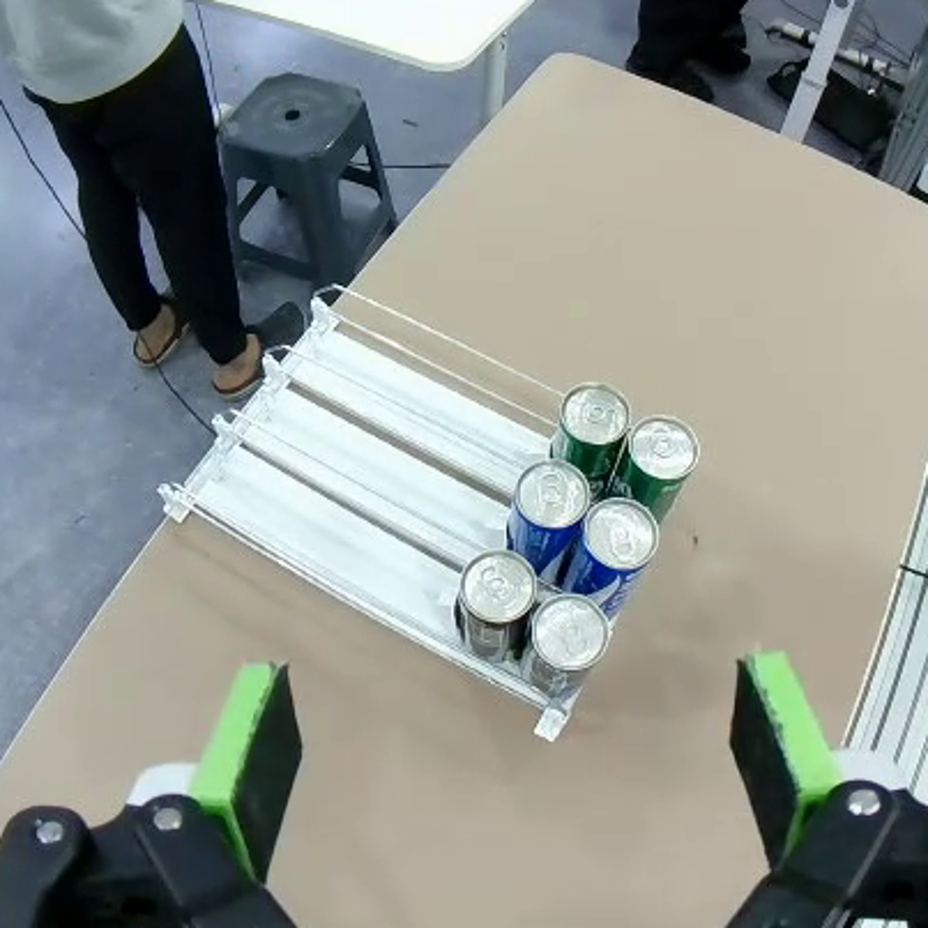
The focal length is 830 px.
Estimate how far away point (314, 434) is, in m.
0.720
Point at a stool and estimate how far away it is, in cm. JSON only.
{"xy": [295, 134], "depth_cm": 160.6}
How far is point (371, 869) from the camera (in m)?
0.551
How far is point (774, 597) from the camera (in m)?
0.683
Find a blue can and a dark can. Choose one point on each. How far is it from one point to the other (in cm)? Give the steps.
Blue can: pixel (551, 496), depth ≈ 56.0 cm
Dark can: pixel (618, 537), depth ≈ 54.8 cm
Gap in the image plane ≈ 5.2 cm
Depth gap = 56.0 - 54.8 = 1.2 cm
Total distance = √(gap in the image plane² + depth gap²) = √(5.2² + 1.2²) = 5.3 cm
